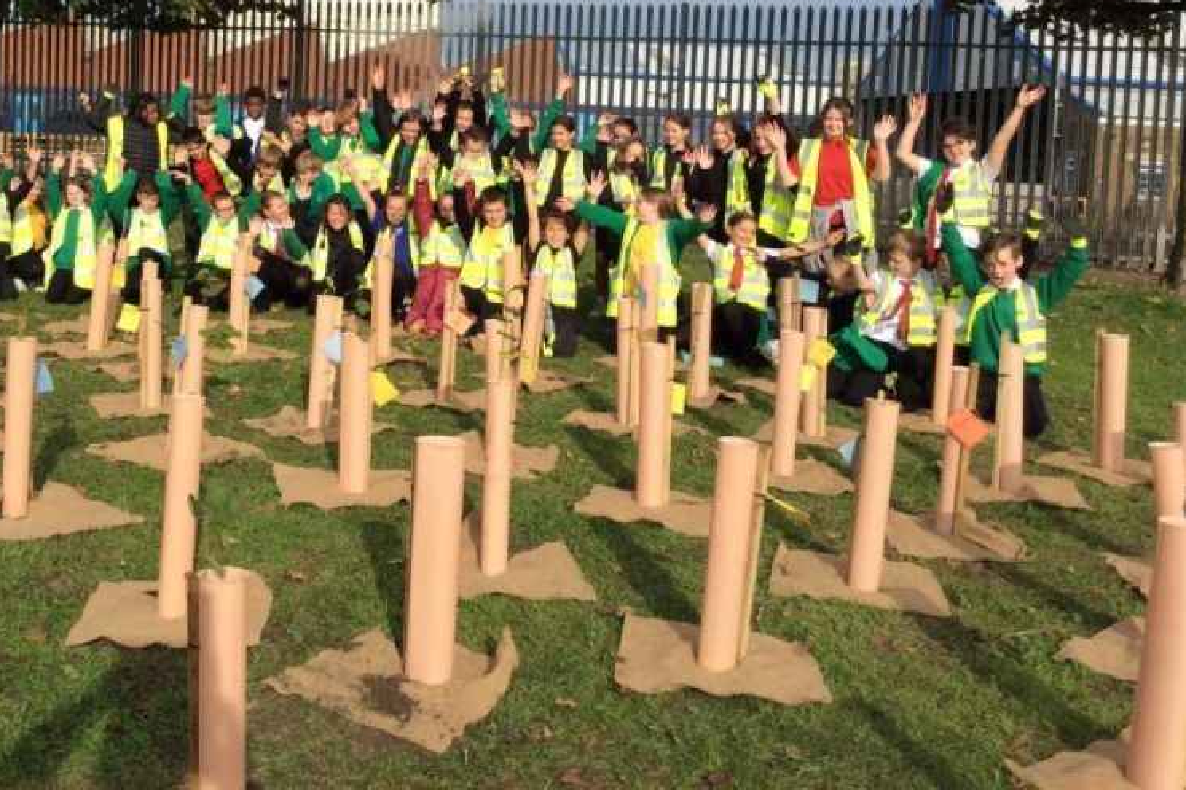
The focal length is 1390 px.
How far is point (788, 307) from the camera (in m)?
7.805
